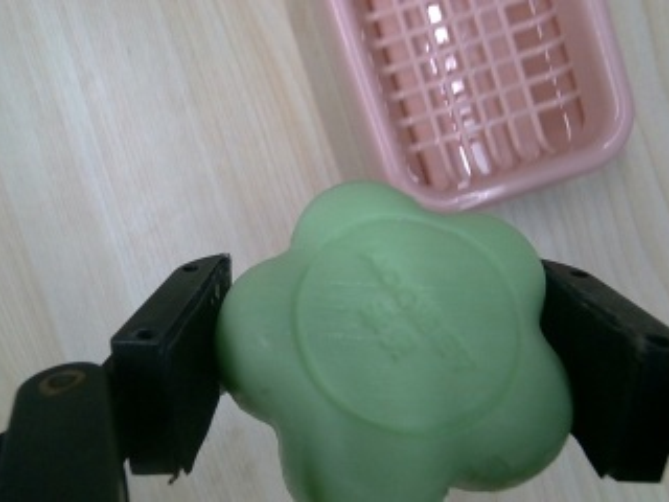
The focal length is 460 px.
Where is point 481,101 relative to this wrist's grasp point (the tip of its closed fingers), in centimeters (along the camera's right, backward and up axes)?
(4.5, -5.2, 6.1)

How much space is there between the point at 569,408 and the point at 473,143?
0.113 metres

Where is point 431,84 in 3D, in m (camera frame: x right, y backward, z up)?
(0.035, -0.164, 0.060)

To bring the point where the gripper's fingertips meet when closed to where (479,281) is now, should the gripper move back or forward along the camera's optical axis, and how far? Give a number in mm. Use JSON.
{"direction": "back", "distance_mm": 40}

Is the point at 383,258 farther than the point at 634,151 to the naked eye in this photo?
No

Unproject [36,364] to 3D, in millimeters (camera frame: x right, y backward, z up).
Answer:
(-121, -182, -46)

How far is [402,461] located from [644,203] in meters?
0.173

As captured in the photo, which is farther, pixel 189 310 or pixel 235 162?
pixel 235 162

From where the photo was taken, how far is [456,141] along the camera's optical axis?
16.4 cm

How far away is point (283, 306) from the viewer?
0.231 ft

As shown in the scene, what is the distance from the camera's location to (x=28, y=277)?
0.181 meters

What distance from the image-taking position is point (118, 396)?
0.206ft

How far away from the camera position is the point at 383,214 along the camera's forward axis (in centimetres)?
7.7

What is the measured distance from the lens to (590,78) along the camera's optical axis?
154mm

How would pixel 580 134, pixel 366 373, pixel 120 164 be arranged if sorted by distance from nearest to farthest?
pixel 366 373 < pixel 580 134 < pixel 120 164

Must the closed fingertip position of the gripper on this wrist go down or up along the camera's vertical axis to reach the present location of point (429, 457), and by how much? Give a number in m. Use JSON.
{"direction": "down", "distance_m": 0.021}

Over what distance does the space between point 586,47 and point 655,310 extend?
107 millimetres

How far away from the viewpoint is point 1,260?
18.0 centimetres

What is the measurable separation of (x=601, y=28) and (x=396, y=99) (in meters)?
0.069

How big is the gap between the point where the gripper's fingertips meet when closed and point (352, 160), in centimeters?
7.9

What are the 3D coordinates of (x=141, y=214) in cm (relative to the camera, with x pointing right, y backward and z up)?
(-7.7, -18.0, 1.5)

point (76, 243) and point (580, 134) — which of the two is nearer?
point (580, 134)

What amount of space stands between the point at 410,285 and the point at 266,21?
149 mm

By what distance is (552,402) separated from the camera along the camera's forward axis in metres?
0.069

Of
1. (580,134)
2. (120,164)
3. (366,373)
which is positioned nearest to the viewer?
(366,373)

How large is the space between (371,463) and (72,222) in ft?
0.547

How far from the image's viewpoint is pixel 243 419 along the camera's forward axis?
18.3 centimetres
